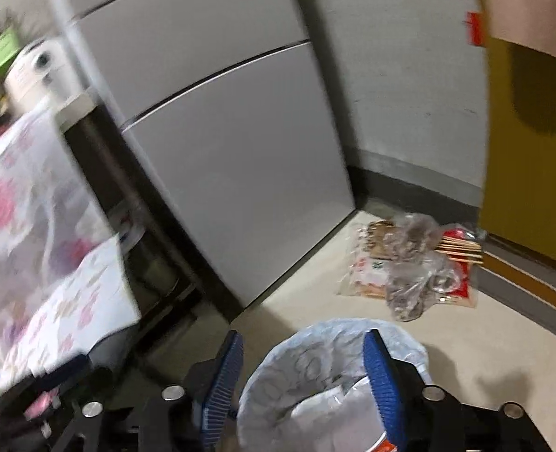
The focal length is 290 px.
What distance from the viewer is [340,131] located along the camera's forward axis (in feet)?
3.037

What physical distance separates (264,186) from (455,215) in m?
0.564

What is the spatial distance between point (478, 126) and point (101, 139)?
888 mm

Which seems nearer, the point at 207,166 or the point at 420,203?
the point at 207,166

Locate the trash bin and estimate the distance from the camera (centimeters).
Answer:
(326,424), 36.1 centimeters

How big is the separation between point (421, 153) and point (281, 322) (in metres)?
0.622

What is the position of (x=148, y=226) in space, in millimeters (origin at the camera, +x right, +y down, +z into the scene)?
(-357, -8, 735)

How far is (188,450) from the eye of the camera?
6.0cm

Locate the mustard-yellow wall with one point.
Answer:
(554, 159)

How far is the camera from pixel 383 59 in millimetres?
617

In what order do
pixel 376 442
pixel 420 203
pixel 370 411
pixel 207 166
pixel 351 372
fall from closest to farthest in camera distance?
pixel 376 442 < pixel 370 411 < pixel 351 372 < pixel 207 166 < pixel 420 203

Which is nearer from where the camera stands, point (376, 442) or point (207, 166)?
point (376, 442)

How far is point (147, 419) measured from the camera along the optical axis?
0.061 meters

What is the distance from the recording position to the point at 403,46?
1.800 ft

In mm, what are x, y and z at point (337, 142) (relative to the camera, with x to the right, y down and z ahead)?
(176, -255, 830)

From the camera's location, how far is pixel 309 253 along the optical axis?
3.032ft

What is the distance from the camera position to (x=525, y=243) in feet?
1.719

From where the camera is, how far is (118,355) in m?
0.252

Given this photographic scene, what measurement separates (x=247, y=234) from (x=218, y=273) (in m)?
0.127
